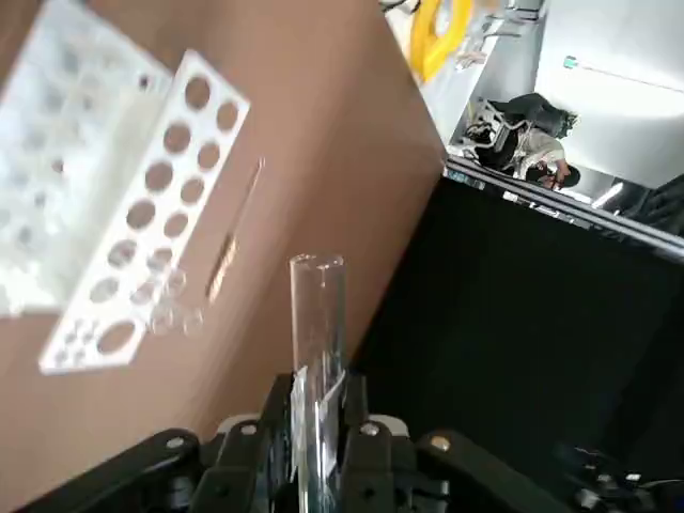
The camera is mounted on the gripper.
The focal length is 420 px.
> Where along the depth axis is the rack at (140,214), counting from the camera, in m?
0.273 m or so.
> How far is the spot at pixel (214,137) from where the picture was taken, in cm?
That's 29.8 cm.
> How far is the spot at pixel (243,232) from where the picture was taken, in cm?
Looks like 54.6 cm.
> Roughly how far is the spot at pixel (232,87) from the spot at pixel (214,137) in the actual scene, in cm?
Looks like 15.5 cm.
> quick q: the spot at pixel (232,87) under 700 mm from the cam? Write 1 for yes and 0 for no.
1
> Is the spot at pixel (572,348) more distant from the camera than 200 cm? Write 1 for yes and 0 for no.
0
